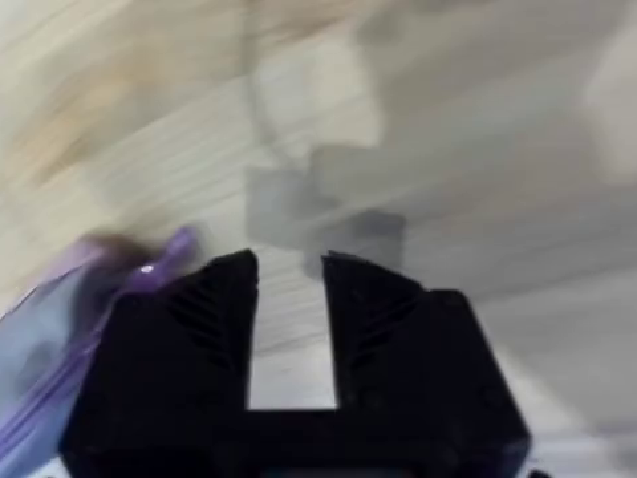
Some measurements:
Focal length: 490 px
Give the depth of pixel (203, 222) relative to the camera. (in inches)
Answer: 9.3 inches.
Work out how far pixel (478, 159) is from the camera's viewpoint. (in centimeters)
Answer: 19.3 centimeters.
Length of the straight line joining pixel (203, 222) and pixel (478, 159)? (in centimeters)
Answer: 12.8 centimeters.
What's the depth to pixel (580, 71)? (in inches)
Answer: 6.8 inches.
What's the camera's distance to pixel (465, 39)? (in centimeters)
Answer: 17.5 centimeters.
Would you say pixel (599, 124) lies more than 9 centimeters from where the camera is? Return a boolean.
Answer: True
